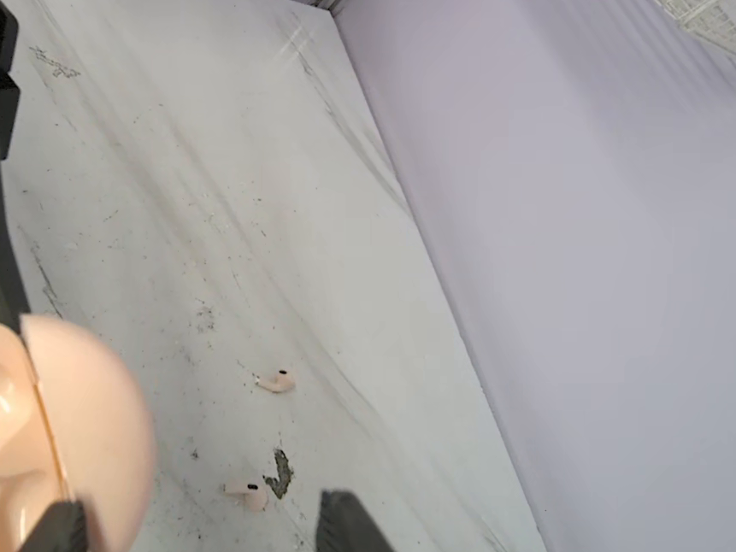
The depth of the point at column 571, row 57 is 0.622 m.
By my estimate, the point at column 33, row 358 is 0.096 m from the camera.
Relative to the point at column 114, row 527, the point at column 620, row 108 is further back by 0.501 m.
The point at column 8, row 351 is at a depth of 0.093 m.
Comparing how far the point at column 324, row 71 and the point at column 132, row 514 are from the camera, the nearer is the point at column 132, row 514.
The real-world distance between the point at column 324, row 71 and the point at column 132, row 514 is approximately 0.686 m.
The actual distance between the point at column 114, row 527 and the point at column 33, row 358 is close to 0.031 m.
